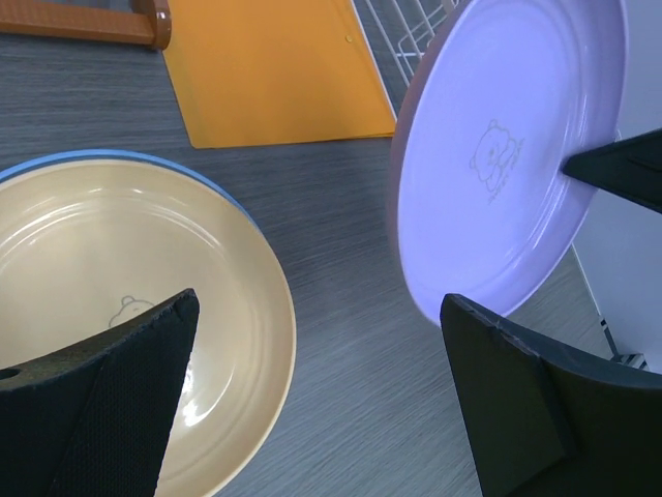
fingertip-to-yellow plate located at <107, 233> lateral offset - 5 in to the left
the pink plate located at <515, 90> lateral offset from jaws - 4 in to the right
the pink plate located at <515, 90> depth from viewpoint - 9 in
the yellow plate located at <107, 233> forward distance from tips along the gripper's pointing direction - 3 in
